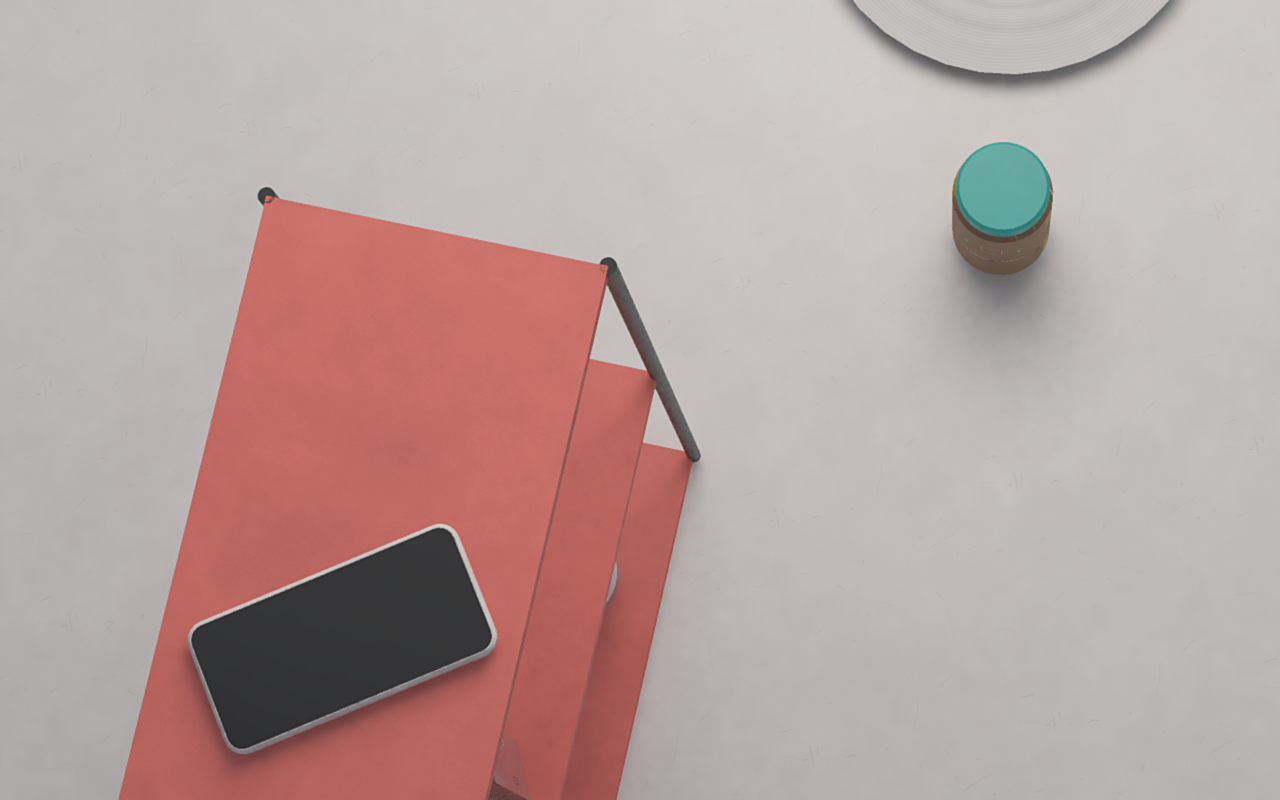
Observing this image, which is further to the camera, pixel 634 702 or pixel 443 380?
pixel 634 702

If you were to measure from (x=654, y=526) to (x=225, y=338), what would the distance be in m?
0.319

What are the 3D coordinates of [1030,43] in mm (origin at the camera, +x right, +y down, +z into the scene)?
(259, -237, 2448)

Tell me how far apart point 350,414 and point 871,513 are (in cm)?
66.3

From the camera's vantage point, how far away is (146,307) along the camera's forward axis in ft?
8.147

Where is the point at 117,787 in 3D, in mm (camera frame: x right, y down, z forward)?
(-344, 255, 2430)

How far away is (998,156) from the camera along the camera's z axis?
2.322 meters

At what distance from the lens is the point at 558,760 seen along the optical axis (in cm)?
209.4

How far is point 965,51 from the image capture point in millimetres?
2449

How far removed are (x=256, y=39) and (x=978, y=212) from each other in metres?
0.527

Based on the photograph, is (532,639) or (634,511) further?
(634,511)

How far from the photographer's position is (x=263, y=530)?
182.3cm

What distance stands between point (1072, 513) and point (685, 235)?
316 mm

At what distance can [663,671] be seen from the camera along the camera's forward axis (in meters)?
2.413

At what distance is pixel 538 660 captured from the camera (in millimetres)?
2105

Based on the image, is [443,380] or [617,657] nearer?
[443,380]

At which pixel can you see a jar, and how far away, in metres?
(1001, 208), 2.316 metres

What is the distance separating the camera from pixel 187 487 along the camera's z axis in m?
2.460
